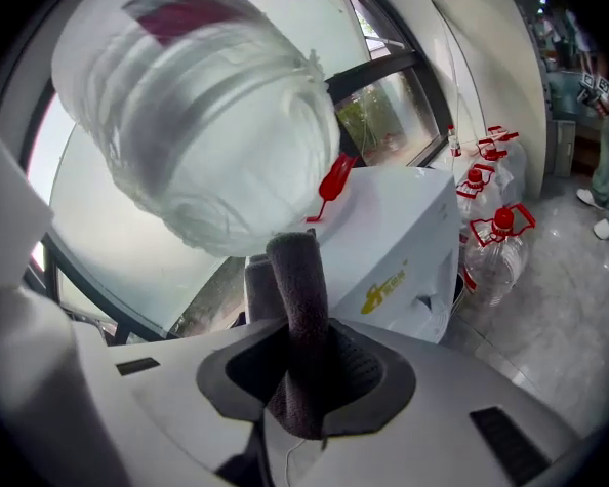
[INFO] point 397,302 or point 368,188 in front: Point 397,302
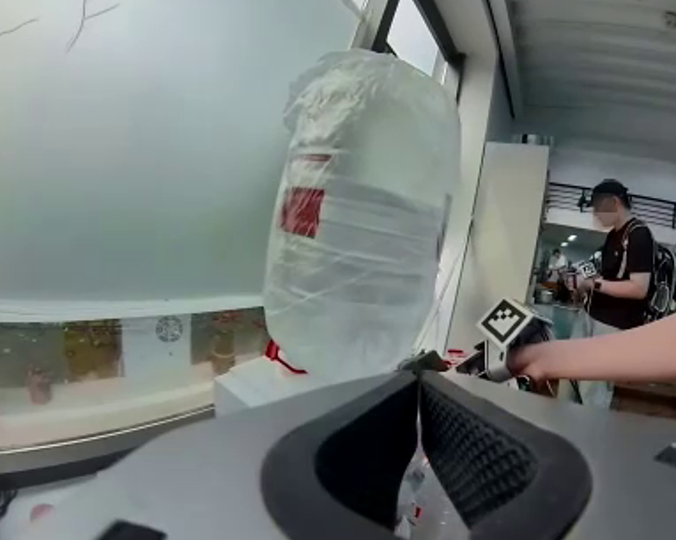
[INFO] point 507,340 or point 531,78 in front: Point 507,340
